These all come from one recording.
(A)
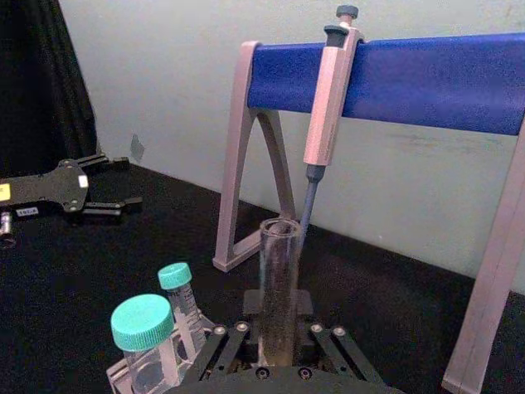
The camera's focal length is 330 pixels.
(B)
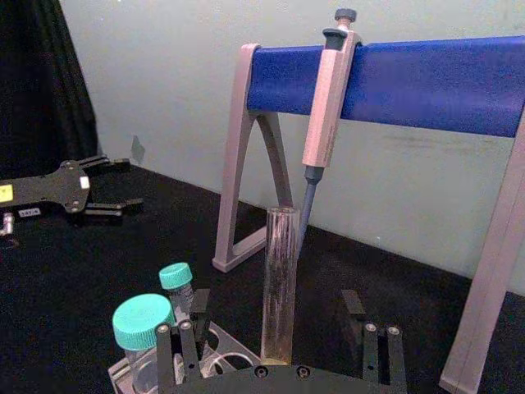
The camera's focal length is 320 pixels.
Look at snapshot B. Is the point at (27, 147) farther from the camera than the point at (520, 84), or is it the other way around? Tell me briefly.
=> The point at (27, 147), by depth.
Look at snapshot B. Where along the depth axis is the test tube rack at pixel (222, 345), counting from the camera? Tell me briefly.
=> The test tube rack at pixel (222, 345) sits about 23.1 cm away.
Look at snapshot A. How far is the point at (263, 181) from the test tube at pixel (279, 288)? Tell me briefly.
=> Roughly 45.0 cm.
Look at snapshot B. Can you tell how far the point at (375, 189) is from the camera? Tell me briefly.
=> Estimated at 44.2 cm.
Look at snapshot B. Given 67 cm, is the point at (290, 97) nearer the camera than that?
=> yes
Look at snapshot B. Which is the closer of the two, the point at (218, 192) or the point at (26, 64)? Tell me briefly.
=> The point at (218, 192), it seems.
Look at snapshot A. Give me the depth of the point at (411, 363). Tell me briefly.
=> Depth: 29.2 cm.
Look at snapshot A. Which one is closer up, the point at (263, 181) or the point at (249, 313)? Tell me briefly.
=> Looks like the point at (249, 313).
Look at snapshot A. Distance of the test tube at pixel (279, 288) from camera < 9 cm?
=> no
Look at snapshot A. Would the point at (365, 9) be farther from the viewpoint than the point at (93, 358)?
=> yes
